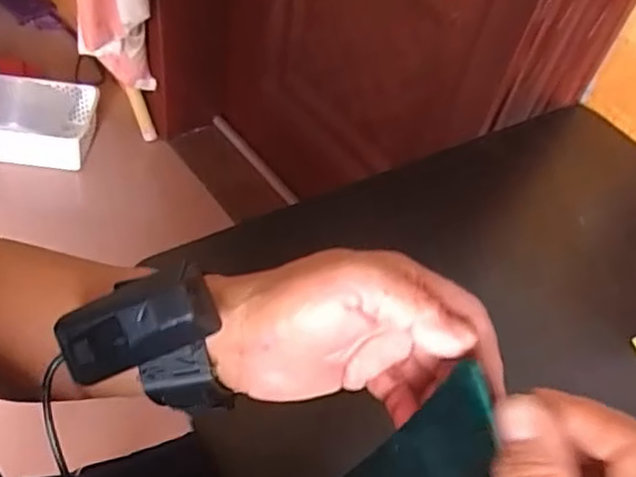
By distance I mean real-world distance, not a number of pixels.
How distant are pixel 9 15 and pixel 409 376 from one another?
6.892 ft

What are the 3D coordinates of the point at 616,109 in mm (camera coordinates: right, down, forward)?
(283, -122, 668)

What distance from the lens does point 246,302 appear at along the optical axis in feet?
0.926

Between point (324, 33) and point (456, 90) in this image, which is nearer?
point (456, 90)

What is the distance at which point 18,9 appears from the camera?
2027mm

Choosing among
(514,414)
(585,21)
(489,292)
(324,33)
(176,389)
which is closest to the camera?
(514,414)

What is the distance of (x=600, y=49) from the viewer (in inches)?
26.05

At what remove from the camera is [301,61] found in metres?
1.525

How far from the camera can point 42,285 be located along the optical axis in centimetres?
32.3

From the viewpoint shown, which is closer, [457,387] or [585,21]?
[457,387]

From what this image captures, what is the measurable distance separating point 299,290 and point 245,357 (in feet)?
0.130

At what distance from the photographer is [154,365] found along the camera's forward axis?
28.9cm

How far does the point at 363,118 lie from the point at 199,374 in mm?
1221

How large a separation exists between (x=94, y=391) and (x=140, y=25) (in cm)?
125.5

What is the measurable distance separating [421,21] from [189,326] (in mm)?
1041

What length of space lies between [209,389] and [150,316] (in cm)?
6.5

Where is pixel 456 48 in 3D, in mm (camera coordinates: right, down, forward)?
(223, -312, 1131)

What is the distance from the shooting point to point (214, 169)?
170.8 cm

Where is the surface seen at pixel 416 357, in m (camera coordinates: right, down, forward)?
(0.046, 0.058, 0.316)

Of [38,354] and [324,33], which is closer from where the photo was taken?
[38,354]

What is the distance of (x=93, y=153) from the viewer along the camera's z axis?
1731 millimetres

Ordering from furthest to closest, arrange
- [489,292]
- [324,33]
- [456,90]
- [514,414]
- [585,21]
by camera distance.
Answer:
[324,33] > [456,90] > [585,21] > [489,292] > [514,414]

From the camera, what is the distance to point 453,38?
1.118m
